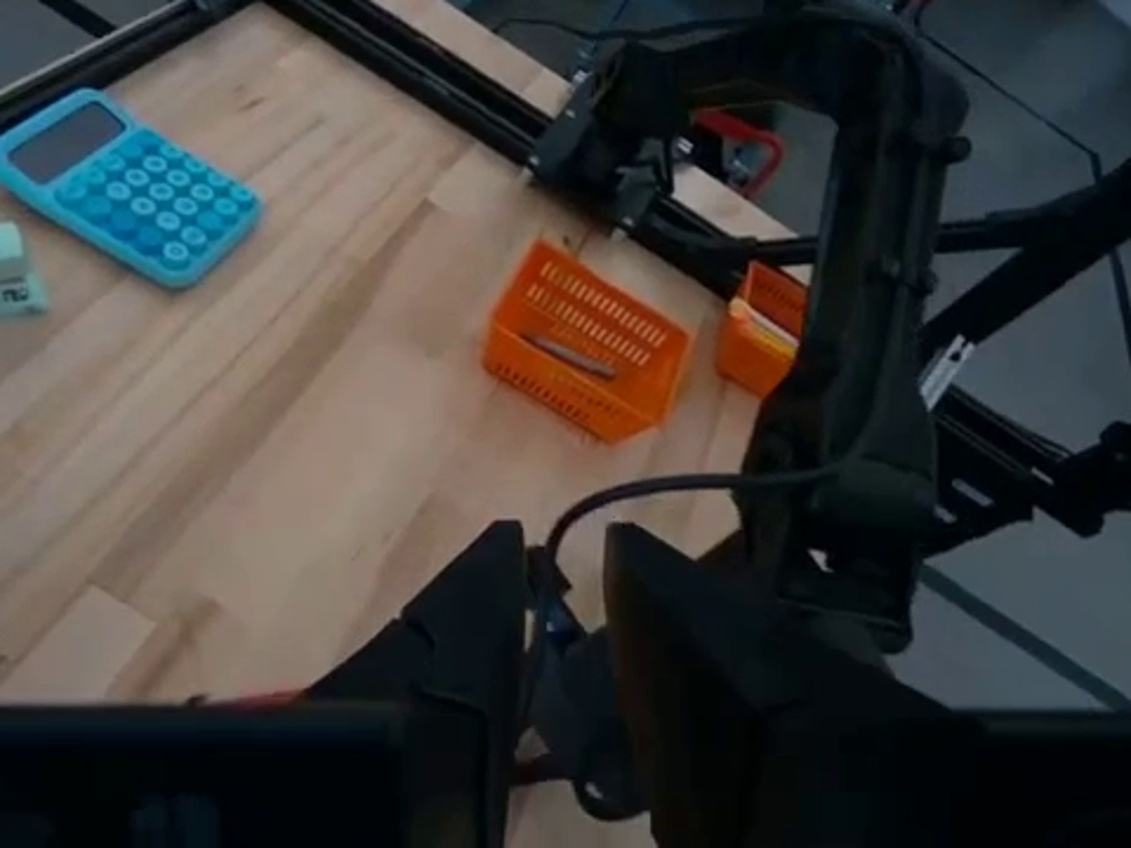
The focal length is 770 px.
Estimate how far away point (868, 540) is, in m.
0.331
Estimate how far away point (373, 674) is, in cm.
6.4
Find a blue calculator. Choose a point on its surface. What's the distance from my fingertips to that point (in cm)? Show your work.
Where the fingertips would meet: at (575, 564), depth ~ 11.0 cm
Blue calculator: at (114, 184), depth ~ 52.2 cm
Forward = object depth - fingertip depth = 52.2 - 11.0 = 41.2 cm
Right of the fingertips ~ -27.9 cm
Down from the fingertips ~ -18.8 cm
Straight-line distance = sqrt(forward**2 + right**2 + down**2) = sqrt(41.2**2 + (-27.9)**2 + (-18.8)**2) = 53.2 cm
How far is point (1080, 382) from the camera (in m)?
2.730
